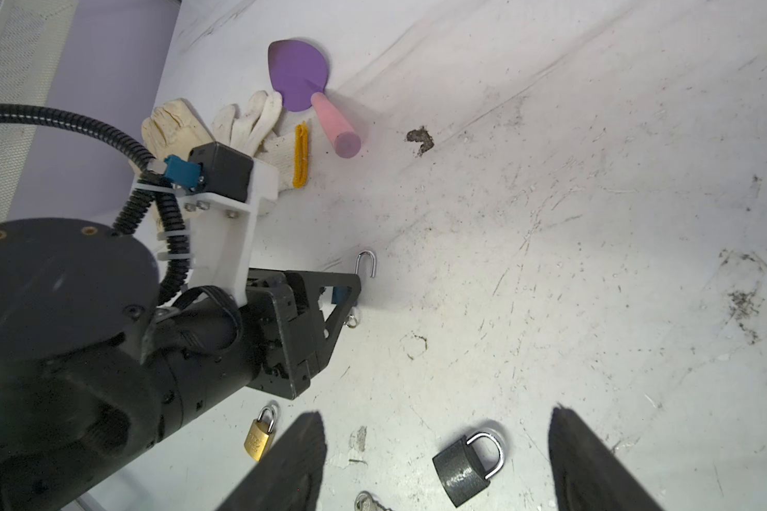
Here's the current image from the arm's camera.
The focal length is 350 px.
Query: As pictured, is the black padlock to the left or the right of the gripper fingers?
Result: right
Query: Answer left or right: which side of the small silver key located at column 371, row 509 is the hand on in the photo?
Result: right
